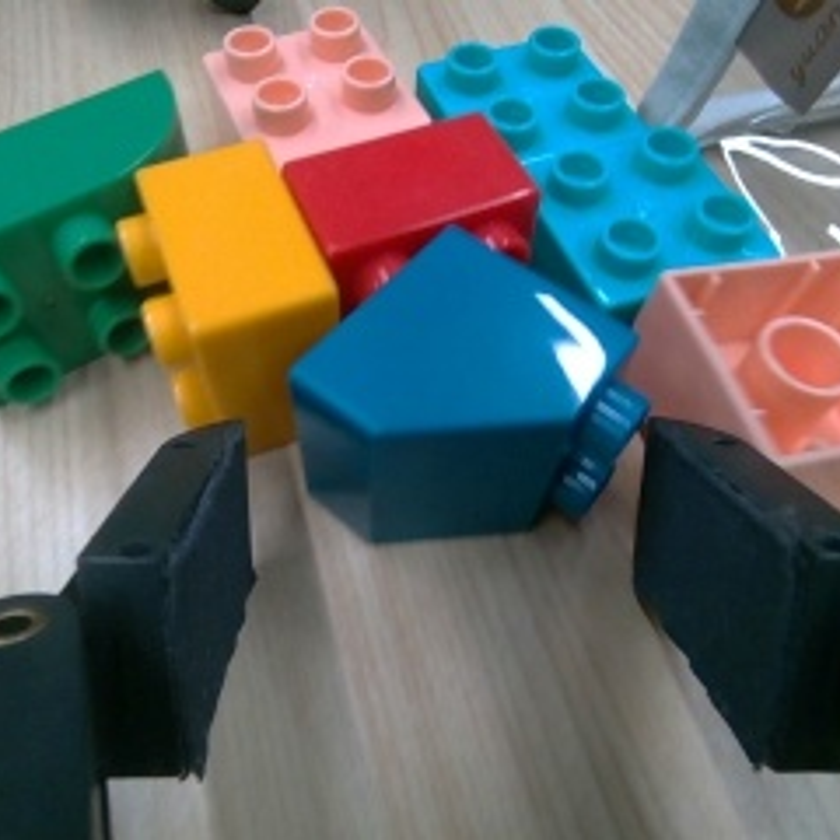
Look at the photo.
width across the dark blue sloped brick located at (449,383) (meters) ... 0.039
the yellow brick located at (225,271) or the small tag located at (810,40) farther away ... small tag
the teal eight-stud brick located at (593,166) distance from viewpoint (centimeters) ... 11.9
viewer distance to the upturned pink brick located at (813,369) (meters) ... 0.097
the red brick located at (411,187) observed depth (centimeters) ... 10.4
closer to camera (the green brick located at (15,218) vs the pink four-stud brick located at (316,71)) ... green brick
